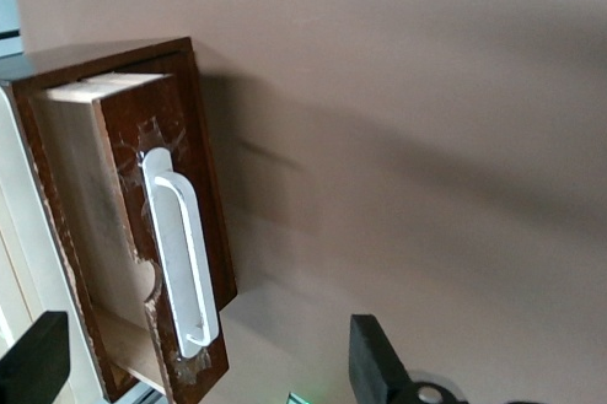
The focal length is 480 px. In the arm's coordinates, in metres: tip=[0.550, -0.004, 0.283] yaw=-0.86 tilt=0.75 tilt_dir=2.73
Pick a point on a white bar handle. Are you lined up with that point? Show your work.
White bar handle: at (178, 254)
Going straight down, the gripper lands at: (467, 79)
Gap right in the picture ≈ -0.165 m
Gap up in the picture ≈ -0.152 m
Picture right, in the arm's axes = (cos(yaw), sin(yaw)) = (cos(-0.86), sin(-0.86)) = (0.652, -0.758)
Picture up, in the arm's axes = (-sin(yaw), cos(yaw)) = (0.758, 0.652)
Move = gap right × picture right + gap up × picture up = -0.165 × (0.652, -0.758) + (-0.152) × (0.758, 0.652) = (-0.223, 0.026) m
Goal = tip + move = (0.550, -0.004) + (-0.223, 0.026) = (0.327, 0.022) m
Distance to move = √((-0.223)² + 0.026²) = 0.225 m
Lined up (within 0.02 m)? 0.225 ≥ 0.02, so no
